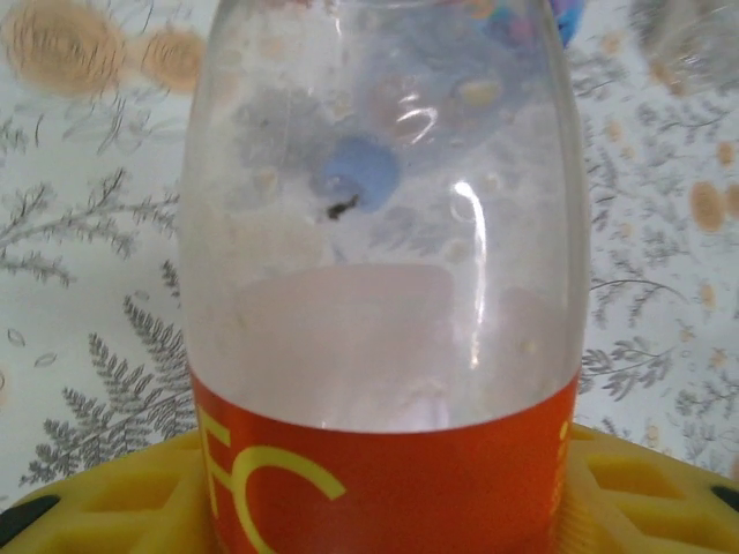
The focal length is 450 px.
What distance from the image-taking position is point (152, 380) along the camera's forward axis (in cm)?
17.5

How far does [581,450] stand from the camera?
82 millimetres

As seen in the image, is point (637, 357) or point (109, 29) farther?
point (637, 357)

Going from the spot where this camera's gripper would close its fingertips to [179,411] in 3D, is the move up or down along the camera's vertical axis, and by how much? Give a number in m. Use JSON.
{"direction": "down", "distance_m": 0.019}

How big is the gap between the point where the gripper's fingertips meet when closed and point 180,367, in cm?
11.7

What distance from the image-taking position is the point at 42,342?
162mm

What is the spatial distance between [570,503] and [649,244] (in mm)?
288

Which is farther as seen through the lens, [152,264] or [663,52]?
[663,52]

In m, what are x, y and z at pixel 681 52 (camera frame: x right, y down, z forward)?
(0.235, -0.171, 0.339)

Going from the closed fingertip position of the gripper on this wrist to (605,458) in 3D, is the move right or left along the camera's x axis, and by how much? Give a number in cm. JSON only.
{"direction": "right", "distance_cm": 3.9}

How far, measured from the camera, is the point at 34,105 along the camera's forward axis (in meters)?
0.168

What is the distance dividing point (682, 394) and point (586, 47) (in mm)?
243

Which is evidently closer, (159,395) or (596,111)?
(159,395)

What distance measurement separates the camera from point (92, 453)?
165 mm

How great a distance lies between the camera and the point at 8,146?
163 millimetres

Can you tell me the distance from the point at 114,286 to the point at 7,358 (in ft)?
0.136

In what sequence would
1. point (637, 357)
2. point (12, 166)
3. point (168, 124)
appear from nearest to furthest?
point (12, 166), point (168, 124), point (637, 357)

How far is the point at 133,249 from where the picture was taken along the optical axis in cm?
17.7

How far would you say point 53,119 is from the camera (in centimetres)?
17.0

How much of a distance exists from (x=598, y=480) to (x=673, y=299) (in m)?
0.289

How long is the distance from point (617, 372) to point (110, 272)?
28.3 centimetres

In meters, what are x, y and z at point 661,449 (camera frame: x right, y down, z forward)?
(0.047, 0.028, 0.073)

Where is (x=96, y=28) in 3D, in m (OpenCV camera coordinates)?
(-0.111, -0.100, 0.179)

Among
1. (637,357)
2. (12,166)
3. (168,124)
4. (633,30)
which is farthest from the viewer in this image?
(633,30)

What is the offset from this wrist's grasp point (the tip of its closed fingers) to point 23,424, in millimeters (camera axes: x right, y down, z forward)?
(-126, 17, 64)

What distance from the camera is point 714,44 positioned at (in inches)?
13.90

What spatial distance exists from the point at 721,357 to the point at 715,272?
6.2 cm
